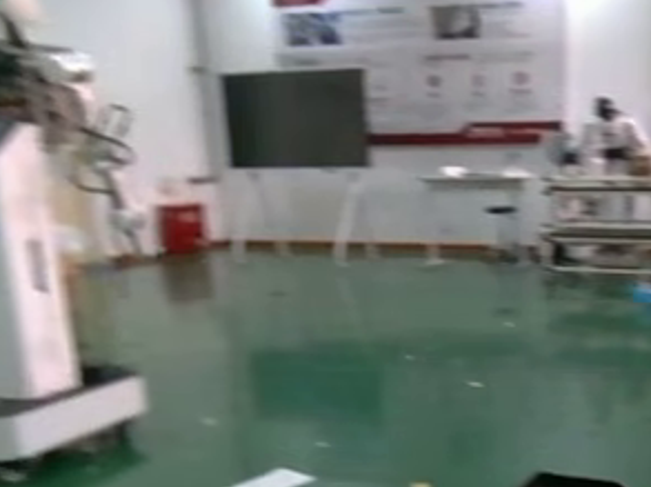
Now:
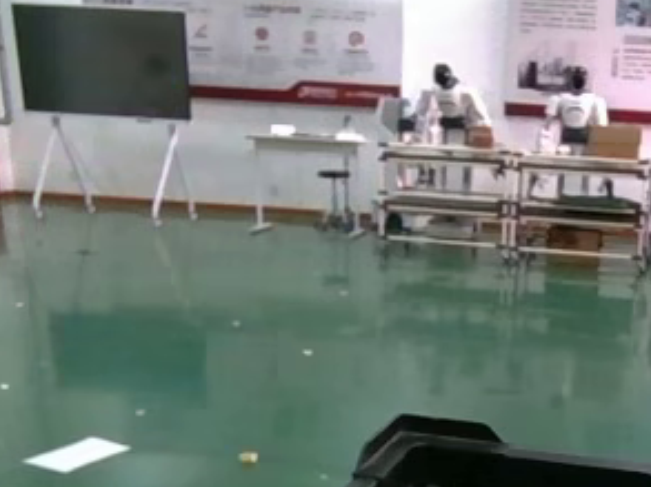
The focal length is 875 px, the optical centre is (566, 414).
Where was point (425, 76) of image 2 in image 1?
[587, 110]
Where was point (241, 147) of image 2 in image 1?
[415, 189]
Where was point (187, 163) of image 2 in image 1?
[368, 207]
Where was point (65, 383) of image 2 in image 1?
[261, 416]
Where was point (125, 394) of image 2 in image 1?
[312, 427]
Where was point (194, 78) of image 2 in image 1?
[373, 128]
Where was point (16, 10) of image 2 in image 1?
[222, 79]
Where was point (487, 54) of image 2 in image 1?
[648, 83]
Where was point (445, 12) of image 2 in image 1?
[605, 46]
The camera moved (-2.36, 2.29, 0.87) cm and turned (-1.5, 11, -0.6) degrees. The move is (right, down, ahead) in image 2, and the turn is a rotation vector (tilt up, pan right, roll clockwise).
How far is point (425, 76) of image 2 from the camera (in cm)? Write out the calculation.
Same point in image 1: (587, 110)
Lens distortion: small
Without the rotation = (587, 110) rotated by (1.5, -11, 0.6) degrees = (420, 79)
Disparity in x = 420 - 425 = -5 px, too small to triangulate
Estimated depth ≈ 643.9 cm
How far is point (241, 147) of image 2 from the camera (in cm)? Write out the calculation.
Same point in image 1: (415, 189)
Lens distortion: small
Without the rotation = (415, 189) rotated by (1.5, -11, 0.6) degrees = (235, 149)
Disparity in x = 235 - 241 = -6 px, too small to triangulate
Estimated depth ≈ 666.6 cm
